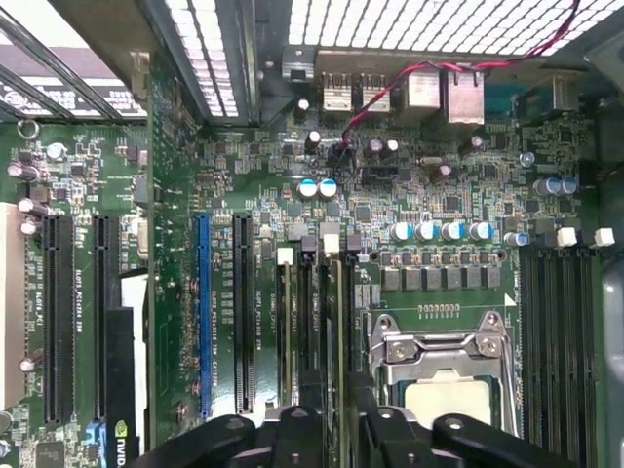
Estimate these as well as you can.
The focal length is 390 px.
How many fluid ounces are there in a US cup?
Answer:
8 fluid ounces
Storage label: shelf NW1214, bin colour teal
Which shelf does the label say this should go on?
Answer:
It should go on shelf NW1214.
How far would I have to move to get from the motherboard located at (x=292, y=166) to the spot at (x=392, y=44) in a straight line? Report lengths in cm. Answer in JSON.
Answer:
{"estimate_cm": 6.8}
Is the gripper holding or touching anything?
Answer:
It seems to be around a tall, thin memory module standing in a slot, though it's hard to tell whether it's actually gripping it.
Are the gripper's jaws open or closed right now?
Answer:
Nearly closed
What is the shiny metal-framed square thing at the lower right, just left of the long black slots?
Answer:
It's a processor sitting in its metal socket frame.
